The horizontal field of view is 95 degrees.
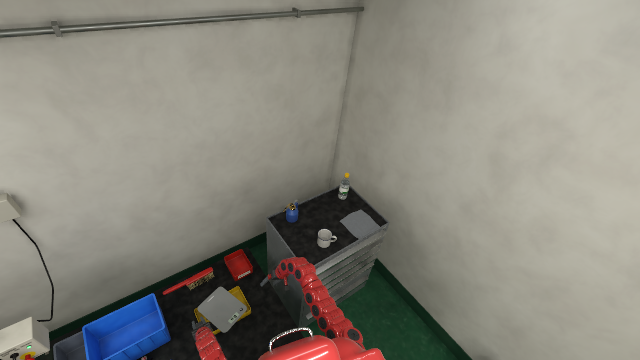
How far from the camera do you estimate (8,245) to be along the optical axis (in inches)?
61.10

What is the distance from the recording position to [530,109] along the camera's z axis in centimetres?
134.4

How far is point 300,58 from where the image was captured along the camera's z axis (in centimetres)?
192.5

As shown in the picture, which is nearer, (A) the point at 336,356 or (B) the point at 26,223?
(A) the point at 336,356

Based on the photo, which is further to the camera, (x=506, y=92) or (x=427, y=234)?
(x=427, y=234)

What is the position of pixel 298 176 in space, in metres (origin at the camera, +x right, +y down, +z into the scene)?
(-0.191, -0.031, 2.642)

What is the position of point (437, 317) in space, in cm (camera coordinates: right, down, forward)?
(92.6, 108.4, 234.2)

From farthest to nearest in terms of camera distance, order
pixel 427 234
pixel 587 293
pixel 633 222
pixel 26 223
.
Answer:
pixel 427 234
pixel 26 223
pixel 587 293
pixel 633 222

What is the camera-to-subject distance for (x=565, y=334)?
5.110 ft

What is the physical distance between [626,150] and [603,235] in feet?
1.26

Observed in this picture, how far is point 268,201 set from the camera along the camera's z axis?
2602 millimetres

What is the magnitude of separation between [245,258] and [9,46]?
1.45m

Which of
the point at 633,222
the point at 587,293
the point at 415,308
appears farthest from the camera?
the point at 415,308

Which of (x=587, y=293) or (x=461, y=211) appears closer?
(x=587, y=293)

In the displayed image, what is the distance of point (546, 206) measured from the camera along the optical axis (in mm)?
1425

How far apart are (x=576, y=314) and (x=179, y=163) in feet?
7.62

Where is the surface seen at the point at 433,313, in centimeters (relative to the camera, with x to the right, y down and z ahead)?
(90.3, 106.3, 236.5)

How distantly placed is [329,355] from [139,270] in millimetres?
2073

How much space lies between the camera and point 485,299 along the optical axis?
1903mm

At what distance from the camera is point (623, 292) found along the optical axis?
1289mm

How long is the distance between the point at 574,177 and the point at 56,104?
2302 millimetres

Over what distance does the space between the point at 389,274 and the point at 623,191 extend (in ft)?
5.87

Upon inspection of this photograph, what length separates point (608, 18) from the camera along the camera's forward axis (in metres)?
1.05
